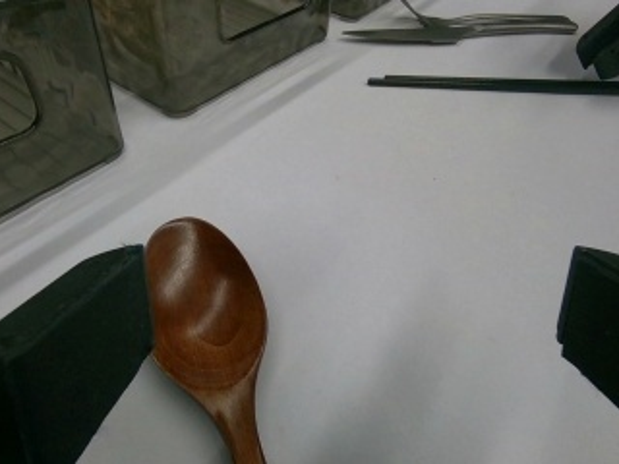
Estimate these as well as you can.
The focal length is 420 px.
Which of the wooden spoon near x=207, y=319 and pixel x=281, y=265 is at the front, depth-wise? wooden spoon near x=207, y=319
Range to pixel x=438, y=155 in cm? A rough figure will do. 24
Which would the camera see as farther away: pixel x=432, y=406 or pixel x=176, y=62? pixel x=176, y=62
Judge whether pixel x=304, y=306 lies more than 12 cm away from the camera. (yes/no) yes
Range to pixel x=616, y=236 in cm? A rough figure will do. 21
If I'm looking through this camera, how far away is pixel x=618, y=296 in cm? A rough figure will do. 7
